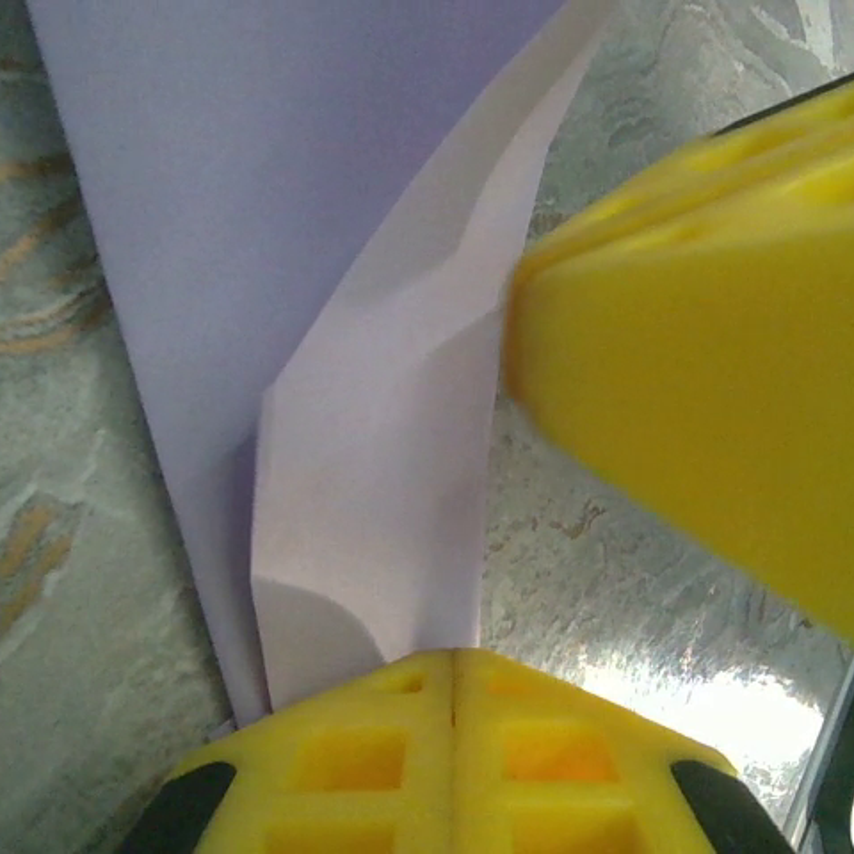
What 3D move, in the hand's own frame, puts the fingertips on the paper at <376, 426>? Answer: 9 mm to the left, 35 mm up and 9 mm forward.
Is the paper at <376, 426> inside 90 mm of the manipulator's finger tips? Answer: Yes.
